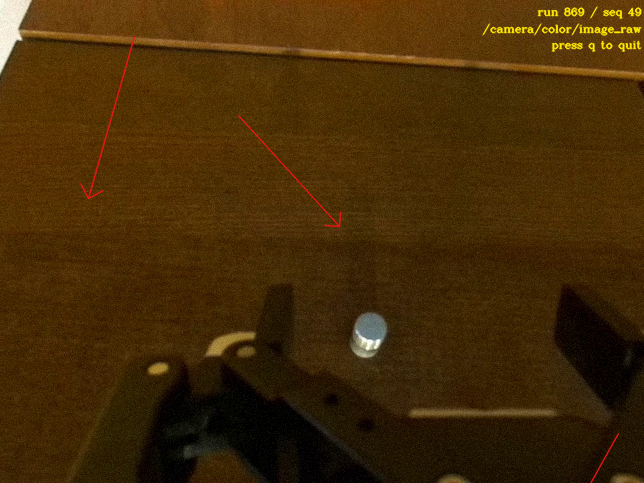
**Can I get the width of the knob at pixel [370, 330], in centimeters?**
1.2 cm

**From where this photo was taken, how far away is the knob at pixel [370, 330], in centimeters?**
18.2 cm

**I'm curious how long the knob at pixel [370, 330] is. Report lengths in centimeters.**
1.9 cm

